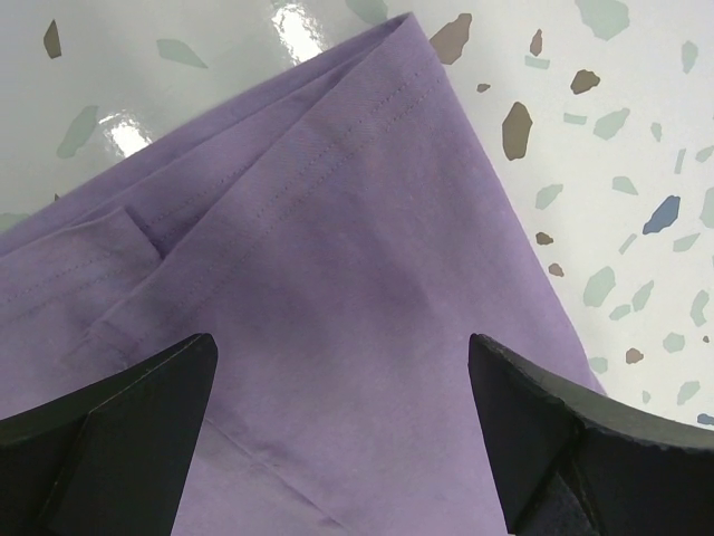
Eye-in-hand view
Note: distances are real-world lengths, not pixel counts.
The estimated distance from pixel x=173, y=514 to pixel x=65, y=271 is 88 millimetres.
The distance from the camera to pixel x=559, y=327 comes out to 199 millimetres.
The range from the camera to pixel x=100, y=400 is 88 millimetres.
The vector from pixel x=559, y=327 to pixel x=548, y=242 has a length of 42 millimetres.
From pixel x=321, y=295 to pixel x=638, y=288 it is 149 millimetres.
